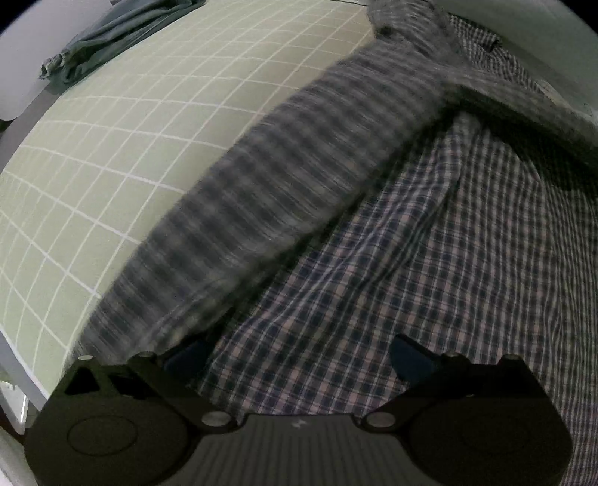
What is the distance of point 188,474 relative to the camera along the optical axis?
0.038 meters

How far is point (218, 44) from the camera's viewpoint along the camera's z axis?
25.4 centimetres

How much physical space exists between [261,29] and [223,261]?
33.4 cm

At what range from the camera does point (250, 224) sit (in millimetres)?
157

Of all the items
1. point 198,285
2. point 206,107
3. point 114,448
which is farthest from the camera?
point 206,107

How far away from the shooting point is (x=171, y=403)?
62mm

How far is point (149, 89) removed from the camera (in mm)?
224

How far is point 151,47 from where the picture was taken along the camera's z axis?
261 mm

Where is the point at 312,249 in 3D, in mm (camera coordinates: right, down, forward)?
(5, -9, 167)

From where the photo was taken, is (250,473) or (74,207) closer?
(250,473)

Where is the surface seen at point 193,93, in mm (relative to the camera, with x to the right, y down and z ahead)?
(-107, -166, 218)

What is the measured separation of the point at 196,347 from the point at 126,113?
0.252 m

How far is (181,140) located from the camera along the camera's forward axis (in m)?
0.198

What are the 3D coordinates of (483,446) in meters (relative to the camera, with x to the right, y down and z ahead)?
(0.038, 0.038, 0.040)

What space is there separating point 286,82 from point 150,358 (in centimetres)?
25.8

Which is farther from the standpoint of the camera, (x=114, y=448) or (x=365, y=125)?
(x=365, y=125)

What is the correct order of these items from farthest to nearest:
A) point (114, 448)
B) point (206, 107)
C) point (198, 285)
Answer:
point (206, 107), point (198, 285), point (114, 448)

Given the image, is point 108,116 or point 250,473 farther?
point 108,116

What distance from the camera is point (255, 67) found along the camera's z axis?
234 millimetres

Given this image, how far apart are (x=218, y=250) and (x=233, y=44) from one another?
28.2 cm

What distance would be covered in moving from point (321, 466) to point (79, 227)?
238mm

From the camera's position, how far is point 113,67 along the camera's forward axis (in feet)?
0.815

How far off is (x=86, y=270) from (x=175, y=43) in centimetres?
32.6
